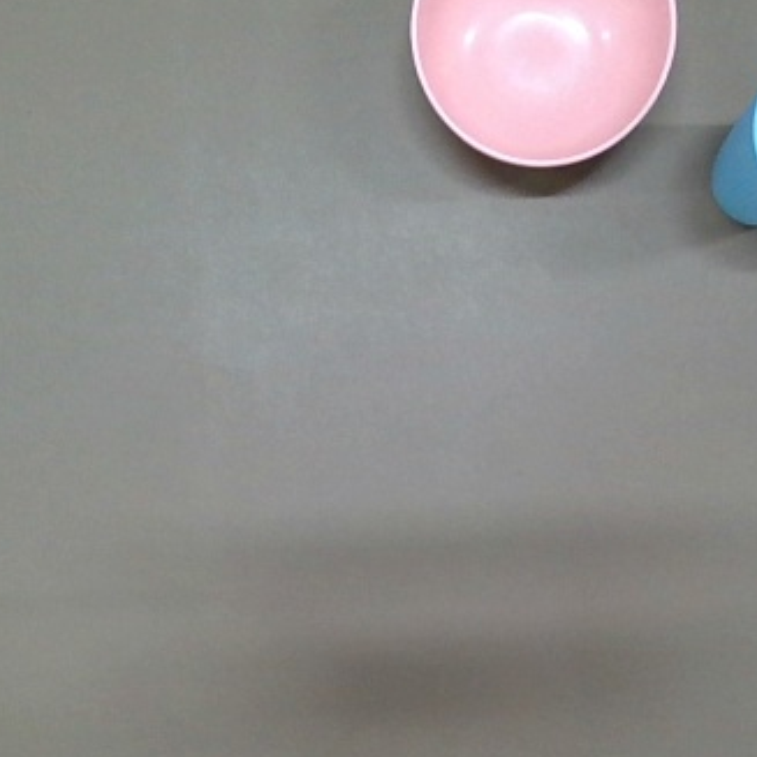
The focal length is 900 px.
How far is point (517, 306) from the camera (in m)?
0.523
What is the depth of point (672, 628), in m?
0.548
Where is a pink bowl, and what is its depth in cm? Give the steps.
Location: (542, 45)
Edge pixels: (413, 57), (672, 57)
Size in the image = 672 − 413 = 259 px
Real size ≈ 13.4 cm
Depth = focal length × real size ÷ size in the image = 900 × 13.4 ÷ 259 = 46.6 cm
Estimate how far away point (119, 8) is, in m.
0.505
